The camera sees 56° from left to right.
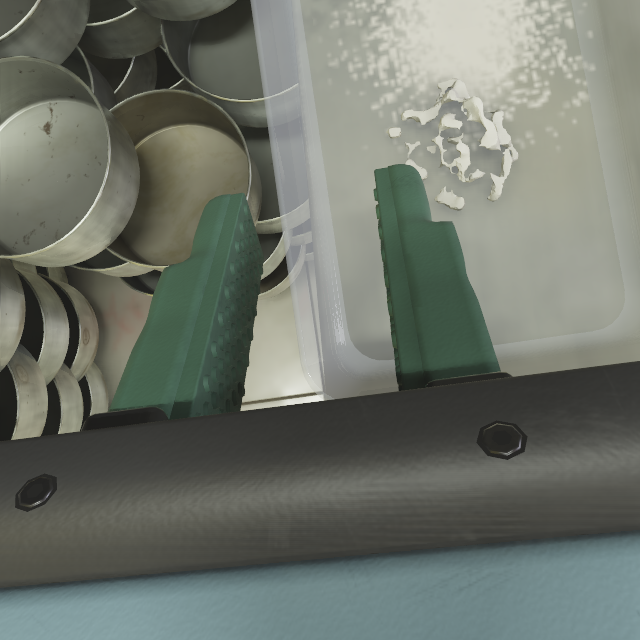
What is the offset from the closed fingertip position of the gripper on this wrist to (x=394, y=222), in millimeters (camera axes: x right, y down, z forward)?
(16, 7, -29)

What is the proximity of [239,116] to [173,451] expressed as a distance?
0.532 meters

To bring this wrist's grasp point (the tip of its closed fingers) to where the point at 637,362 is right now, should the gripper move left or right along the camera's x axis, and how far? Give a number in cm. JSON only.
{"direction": "right", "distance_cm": 3.5}

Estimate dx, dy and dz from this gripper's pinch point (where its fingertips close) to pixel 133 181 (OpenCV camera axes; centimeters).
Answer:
(-15.5, -9.0, 35.0)

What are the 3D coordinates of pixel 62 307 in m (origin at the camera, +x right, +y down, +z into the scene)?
(-0.318, -0.015, 0.739)

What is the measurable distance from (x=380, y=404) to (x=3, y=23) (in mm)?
621

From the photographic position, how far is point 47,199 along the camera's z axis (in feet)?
1.716

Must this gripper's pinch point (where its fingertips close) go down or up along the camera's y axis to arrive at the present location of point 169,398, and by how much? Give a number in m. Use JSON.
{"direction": "down", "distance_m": 0.038}

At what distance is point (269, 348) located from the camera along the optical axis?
0.910 meters

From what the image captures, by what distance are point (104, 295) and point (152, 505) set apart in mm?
937

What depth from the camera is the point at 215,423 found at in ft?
0.226

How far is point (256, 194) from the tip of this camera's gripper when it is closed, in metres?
0.408

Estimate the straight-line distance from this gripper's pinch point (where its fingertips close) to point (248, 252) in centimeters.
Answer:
2.1

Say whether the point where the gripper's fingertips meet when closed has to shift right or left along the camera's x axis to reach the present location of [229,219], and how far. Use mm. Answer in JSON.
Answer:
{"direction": "left", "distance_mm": 20}

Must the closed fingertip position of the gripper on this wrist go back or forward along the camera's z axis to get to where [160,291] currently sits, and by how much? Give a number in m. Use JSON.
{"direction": "back", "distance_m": 0.033}

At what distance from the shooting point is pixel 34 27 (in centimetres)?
47.8

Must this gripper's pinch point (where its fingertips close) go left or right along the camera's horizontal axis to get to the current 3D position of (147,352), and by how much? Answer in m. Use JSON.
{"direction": "left", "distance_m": 0.029}

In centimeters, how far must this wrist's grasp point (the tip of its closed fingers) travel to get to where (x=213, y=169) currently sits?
46.0

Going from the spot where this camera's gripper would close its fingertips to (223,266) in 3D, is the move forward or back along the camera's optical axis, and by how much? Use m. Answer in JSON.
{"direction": "back", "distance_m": 0.030}

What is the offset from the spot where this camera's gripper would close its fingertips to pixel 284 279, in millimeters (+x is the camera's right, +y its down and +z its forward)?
(-45, -26, 626)
